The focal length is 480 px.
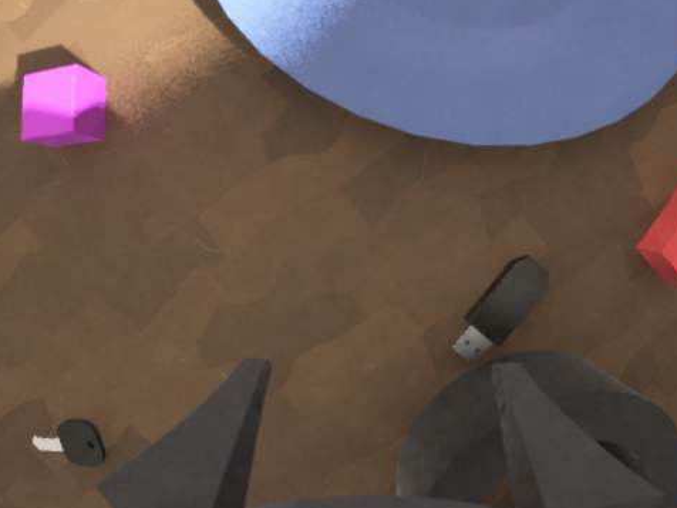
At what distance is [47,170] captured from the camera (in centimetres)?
18.0

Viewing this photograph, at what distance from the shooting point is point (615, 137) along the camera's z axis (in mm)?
173

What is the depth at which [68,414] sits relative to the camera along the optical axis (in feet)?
0.63

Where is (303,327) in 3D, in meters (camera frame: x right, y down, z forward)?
(-0.014, 0.029, 0.185)

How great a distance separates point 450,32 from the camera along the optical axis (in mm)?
166

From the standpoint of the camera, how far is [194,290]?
18.4cm

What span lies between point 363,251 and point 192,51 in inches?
4.11

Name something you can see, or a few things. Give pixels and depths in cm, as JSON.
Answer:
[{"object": "cube", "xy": [63, 107], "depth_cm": 15.2}, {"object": "plug", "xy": [501, 308], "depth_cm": 17.5}, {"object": "key", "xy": [76, 443], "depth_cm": 19.0}]

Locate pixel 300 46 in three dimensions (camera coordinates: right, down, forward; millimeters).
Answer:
(-14, -72, 155)

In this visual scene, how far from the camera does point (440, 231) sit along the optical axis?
0.18m

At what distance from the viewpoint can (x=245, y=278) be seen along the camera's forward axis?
0.600ft

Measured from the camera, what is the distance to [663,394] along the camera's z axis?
186 mm
